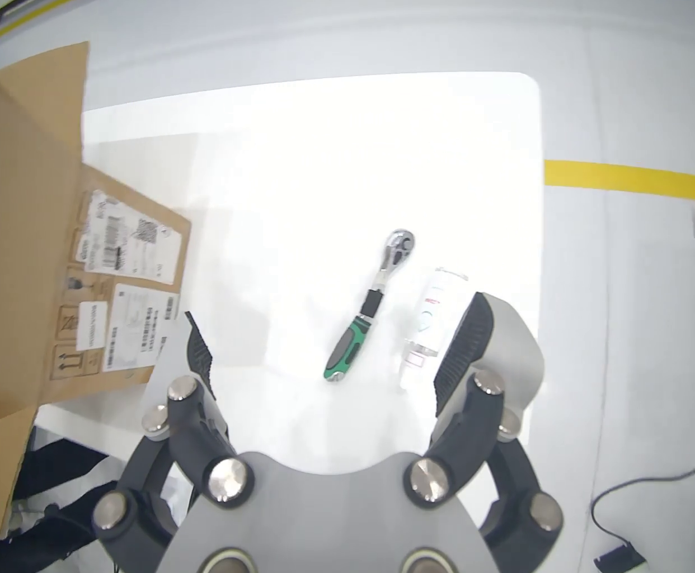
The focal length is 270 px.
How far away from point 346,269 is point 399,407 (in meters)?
0.177

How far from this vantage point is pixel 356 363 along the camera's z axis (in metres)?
0.333

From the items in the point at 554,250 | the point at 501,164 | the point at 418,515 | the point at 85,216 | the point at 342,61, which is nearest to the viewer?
the point at 418,515

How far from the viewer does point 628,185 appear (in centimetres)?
83.9

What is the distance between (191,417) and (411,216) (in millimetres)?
322

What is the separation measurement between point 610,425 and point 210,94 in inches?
49.95

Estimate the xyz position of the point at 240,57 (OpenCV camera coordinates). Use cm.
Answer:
(-51.2, -108.8, 120.3)

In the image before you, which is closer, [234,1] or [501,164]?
[501,164]

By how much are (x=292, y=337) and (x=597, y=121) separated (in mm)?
1274

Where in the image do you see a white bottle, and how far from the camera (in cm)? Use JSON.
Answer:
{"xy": [431, 312], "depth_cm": 30.1}

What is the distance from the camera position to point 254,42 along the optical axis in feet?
3.944

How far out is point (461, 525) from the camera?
0.053 metres

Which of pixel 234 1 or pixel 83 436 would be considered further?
pixel 234 1

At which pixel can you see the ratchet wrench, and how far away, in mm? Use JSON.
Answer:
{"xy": [369, 308], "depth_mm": 319}

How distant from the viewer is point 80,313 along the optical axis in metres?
0.255

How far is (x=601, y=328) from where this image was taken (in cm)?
79.8

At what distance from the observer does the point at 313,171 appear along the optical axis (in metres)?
0.374

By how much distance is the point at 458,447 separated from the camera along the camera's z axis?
2.73 inches

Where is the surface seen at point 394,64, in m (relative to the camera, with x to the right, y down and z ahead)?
(0.188, -0.897, 1.047)
